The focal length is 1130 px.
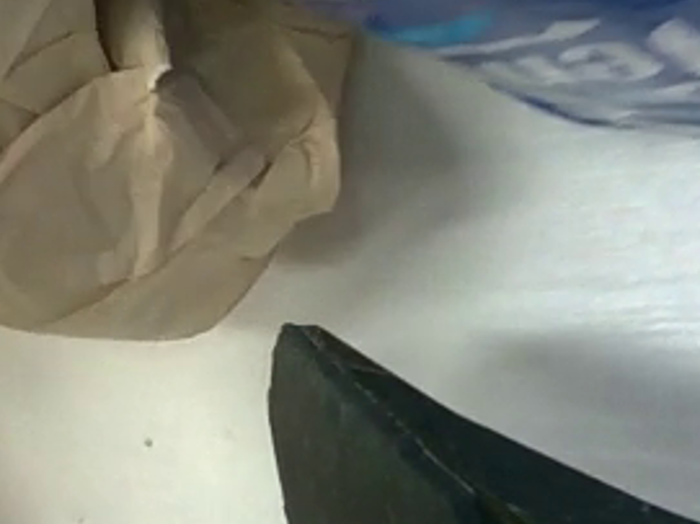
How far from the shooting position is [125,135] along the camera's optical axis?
134 mm

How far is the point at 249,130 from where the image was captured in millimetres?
153

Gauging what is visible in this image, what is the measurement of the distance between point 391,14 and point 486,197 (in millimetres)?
76

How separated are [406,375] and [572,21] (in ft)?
0.293

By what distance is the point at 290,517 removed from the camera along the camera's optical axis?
0.142 metres

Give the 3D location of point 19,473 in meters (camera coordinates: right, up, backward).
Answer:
(-0.072, -0.047, -0.241)

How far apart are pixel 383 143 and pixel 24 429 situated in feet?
0.342

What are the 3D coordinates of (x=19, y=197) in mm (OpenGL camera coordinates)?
(-39, 7, -128)

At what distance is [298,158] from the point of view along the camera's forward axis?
0.158 m

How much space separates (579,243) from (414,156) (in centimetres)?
3.2

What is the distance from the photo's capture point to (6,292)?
0.134 metres

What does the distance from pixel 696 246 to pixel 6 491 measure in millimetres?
151

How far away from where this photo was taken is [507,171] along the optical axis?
18.6 cm

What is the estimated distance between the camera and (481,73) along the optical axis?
0.464 ft

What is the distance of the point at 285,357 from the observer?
144 millimetres

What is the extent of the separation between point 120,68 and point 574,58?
5.0 centimetres

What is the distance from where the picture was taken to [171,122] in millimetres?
136

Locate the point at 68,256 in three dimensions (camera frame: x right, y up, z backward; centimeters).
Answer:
(-3.5, 0.0, -13.7)
